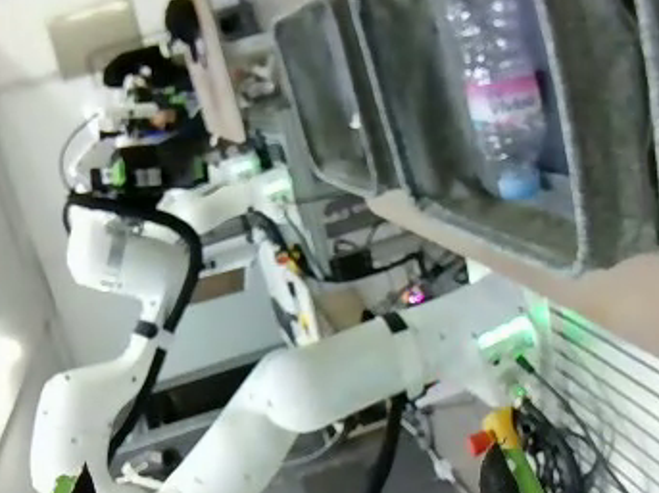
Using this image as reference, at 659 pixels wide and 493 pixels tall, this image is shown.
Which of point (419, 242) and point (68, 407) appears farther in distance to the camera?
point (419, 242)

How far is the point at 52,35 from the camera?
5500 mm

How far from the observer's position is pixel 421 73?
2.061 ft

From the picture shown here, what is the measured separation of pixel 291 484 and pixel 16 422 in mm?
1830

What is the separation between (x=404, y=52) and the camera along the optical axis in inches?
24.42

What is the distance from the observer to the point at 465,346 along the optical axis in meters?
0.938

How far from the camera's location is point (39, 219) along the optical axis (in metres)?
5.681

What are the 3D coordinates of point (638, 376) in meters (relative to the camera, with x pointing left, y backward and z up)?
(-0.349, -0.727, -0.140)

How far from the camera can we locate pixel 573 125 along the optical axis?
1.188ft

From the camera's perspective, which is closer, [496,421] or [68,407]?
[68,407]

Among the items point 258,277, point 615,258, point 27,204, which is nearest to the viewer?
point 615,258

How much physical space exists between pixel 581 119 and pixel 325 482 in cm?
439.0

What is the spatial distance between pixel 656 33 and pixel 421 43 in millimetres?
363

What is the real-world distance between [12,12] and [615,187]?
20.231 ft

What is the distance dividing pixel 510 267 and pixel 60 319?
5708 millimetres

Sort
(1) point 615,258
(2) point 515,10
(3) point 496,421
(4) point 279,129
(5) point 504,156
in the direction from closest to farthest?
(1) point 615,258 < (2) point 515,10 < (5) point 504,156 < (3) point 496,421 < (4) point 279,129

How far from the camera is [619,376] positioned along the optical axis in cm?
76.4

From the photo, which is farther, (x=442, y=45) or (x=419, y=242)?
(x=419, y=242)

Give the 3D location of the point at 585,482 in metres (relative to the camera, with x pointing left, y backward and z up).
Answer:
(-0.360, -0.892, -0.320)

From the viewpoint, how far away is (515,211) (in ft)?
1.833

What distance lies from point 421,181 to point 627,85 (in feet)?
0.951

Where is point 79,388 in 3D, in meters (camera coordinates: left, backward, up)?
(0.346, -0.916, -0.196)

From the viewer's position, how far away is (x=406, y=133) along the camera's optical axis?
633mm
